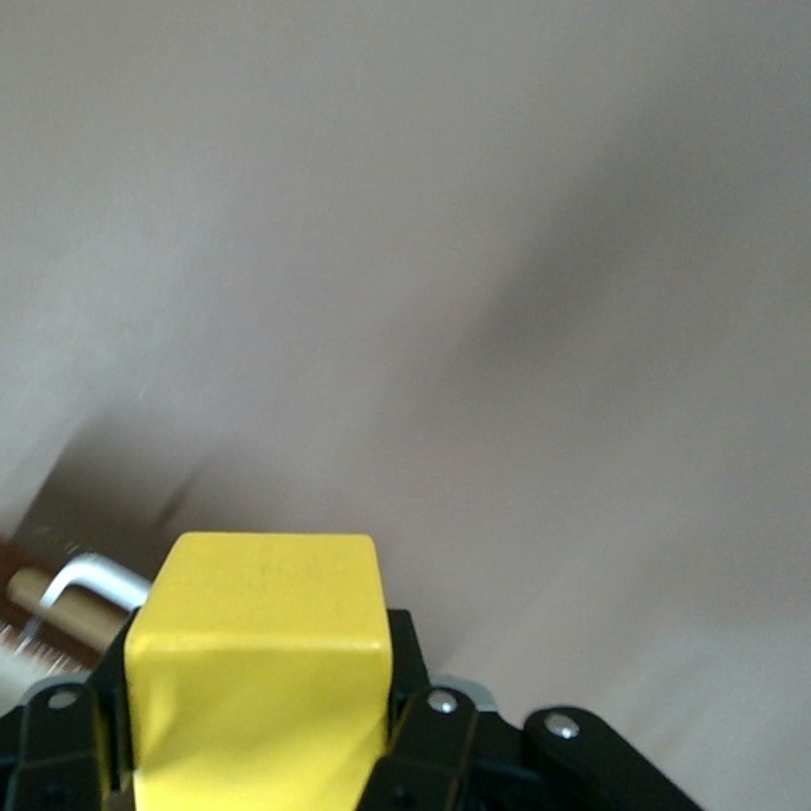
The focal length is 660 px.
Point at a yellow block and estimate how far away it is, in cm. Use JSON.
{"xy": [259, 658], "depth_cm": 12.6}
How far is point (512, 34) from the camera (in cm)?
45.5
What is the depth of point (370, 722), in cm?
12.8
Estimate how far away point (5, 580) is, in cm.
37.7
